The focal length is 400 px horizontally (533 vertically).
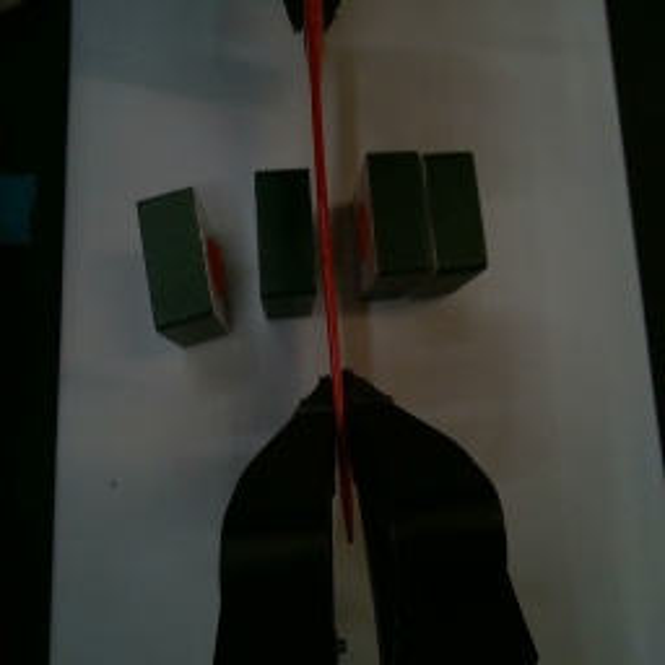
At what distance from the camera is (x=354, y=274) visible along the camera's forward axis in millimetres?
160

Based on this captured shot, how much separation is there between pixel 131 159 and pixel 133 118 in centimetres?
1.3

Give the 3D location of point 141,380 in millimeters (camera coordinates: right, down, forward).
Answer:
(-71, 13, 146)

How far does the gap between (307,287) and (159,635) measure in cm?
10.6

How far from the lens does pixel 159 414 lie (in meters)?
0.145

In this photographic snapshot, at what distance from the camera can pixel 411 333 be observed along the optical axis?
15.9 centimetres

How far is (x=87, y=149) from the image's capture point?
154 mm

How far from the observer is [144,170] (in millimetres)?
155

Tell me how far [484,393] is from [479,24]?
0.119 meters

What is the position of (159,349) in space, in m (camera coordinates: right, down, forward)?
(-0.065, 0.004, 0.148)

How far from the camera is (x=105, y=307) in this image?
149 mm

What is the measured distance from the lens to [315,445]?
0.094 metres

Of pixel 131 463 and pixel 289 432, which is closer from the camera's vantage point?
pixel 289 432

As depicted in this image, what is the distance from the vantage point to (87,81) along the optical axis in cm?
15.6

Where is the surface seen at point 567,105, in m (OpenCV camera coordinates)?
(0.101, -0.074, 0.172)

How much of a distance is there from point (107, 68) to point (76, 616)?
15.4 cm

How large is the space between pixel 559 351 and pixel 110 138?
0.190 meters

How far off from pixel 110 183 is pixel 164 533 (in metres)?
0.101

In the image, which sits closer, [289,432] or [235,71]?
[289,432]

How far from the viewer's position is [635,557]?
15.6 centimetres
